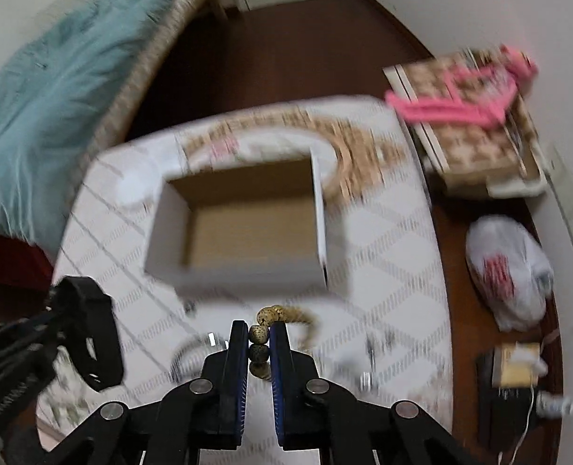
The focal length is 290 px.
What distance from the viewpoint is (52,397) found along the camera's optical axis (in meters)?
0.270

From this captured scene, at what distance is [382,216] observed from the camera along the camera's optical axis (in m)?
0.314

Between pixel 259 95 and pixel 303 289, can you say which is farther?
pixel 259 95

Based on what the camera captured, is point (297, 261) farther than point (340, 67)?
No

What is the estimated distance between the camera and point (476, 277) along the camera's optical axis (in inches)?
23.20

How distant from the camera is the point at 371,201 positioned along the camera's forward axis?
1.067 ft

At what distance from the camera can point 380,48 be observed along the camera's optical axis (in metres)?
1.210

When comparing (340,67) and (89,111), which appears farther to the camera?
(340,67)

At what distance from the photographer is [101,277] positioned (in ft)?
1.141

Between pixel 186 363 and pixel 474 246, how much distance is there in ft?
2.241

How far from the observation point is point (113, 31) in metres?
0.622

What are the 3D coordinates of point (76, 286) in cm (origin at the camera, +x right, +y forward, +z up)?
(-12.3, 13.6, -3.0)

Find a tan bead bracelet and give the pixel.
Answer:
(262,340)

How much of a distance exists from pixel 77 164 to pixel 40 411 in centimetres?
47.9

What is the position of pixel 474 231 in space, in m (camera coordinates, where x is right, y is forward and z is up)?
(0.499, 0.653, 0.013)

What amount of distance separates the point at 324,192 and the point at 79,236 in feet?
1.296

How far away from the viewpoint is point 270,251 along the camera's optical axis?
0.317 m

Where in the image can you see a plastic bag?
(509,270)

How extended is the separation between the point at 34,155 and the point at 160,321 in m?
0.405
